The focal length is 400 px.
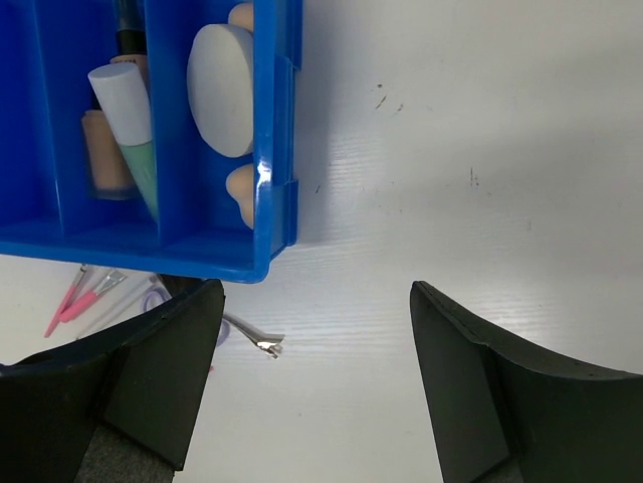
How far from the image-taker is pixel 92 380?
0.227ft

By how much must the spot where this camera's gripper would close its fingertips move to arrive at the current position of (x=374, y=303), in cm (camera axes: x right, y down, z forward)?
(4.2, 3.4, 17.6)

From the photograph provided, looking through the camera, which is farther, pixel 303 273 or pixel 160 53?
pixel 303 273

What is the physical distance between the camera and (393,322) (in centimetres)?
32.6

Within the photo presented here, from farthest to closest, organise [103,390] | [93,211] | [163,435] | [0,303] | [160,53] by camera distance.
[0,303] → [93,211] → [160,53] → [163,435] → [103,390]

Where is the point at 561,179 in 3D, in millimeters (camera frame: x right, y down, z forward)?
(162, -41, 275)

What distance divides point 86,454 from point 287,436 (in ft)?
1.12

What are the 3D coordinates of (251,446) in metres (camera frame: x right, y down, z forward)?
(-0.078, 0.205, 0.386)

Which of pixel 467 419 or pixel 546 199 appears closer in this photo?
pixel 467 419

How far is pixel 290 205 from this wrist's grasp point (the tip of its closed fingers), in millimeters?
162

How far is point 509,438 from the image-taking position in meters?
0.07

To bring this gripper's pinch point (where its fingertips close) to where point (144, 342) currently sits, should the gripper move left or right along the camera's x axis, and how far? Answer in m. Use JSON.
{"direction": "left", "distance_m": 0.036}

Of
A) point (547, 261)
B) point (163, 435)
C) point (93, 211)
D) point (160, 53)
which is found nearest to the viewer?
point (163, 435)

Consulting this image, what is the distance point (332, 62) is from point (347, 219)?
0.12 meters

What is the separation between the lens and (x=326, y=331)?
0.34m

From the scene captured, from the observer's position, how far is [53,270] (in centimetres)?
38.5

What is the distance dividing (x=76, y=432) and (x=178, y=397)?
0.04 m

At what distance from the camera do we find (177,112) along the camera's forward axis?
289mm

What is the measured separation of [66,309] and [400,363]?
332 millimetres

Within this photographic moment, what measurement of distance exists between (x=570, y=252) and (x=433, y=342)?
22.4cm

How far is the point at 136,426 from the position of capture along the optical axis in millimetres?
85

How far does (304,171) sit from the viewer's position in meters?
0.31

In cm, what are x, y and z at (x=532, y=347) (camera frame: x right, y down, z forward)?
(4.3, 2.3, 8.4)

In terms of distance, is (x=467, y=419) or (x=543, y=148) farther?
(x=543, y=148)

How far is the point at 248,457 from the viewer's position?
15.37 inches

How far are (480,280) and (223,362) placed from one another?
24.2 cm

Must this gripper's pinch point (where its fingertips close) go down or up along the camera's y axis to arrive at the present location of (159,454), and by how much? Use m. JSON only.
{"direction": "down", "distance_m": 0.034}
